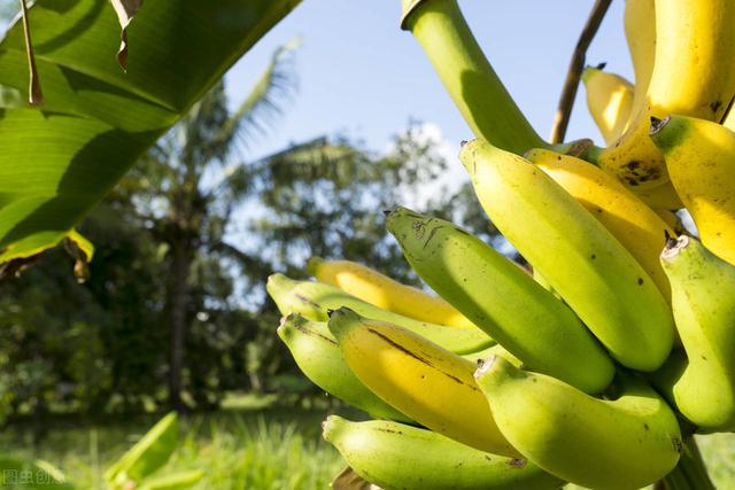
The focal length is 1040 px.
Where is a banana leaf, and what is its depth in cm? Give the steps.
Location: (146, 452)
Opposite edges: (110, 482), (177, 424)
Size in pixels = √((177 - 110)² + (482 - 424)²) = 89 px
Real size ≈ 40.4 cm
Depth = focal length · real size / size in pixels = 1040 · 40.4 / 89 = 472.1 cm
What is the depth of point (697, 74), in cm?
256.7
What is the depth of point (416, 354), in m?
2.52
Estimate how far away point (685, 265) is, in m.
2.37
